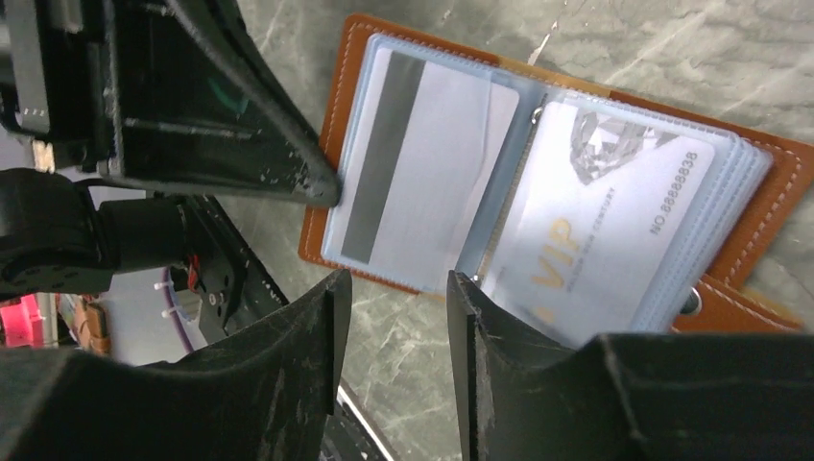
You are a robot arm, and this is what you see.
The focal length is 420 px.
- Distance the end effector must still advance to draw level with the white credit card seen at 614,172? Give it in inches. Just the number.
= 0.5
- Sideways distance, fingertips to the card holder seen at 755,230? Give it in inches. Just the number. Use signs: + is left.
= -4.0
- How far does the wallet seen at 733,312 sit to either side of the jaws? Give it in inches. Just the number. Positive means left.
= -3.8
- How should I move, left or right, to get my gripper in line with the white credit card seen at 614,172?
= right
